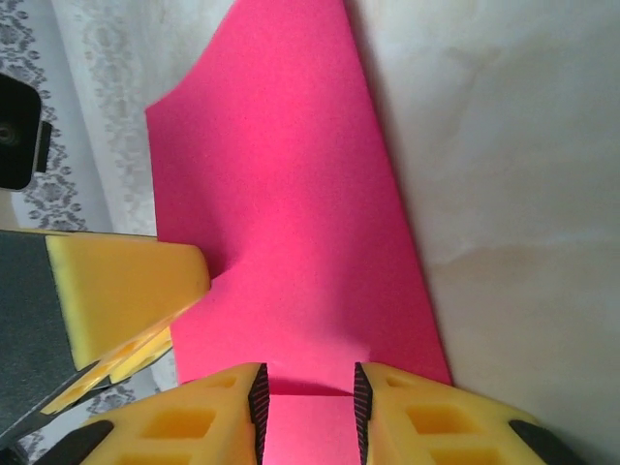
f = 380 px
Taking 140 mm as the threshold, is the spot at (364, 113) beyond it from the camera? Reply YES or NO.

NO

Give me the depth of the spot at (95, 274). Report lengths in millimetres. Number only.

97

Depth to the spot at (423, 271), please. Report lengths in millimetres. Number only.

78

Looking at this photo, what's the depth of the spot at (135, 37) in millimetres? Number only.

219

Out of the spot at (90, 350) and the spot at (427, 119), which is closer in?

spot at (427, 119)

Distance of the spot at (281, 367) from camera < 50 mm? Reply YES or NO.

NO

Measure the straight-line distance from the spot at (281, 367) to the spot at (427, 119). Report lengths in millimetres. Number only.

82

